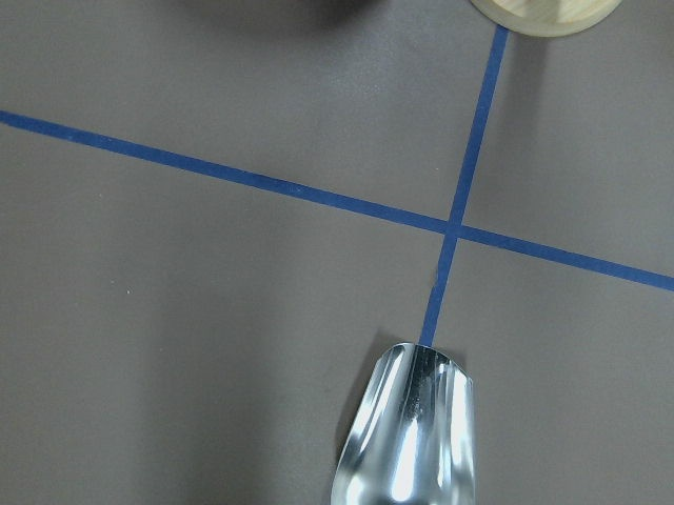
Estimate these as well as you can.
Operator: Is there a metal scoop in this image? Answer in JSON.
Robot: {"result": true}
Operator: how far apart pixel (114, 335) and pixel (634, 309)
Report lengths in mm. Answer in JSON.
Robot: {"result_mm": 386}
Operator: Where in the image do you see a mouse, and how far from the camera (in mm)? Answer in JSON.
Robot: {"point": null, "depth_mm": null}
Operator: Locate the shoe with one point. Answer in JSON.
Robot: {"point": null}
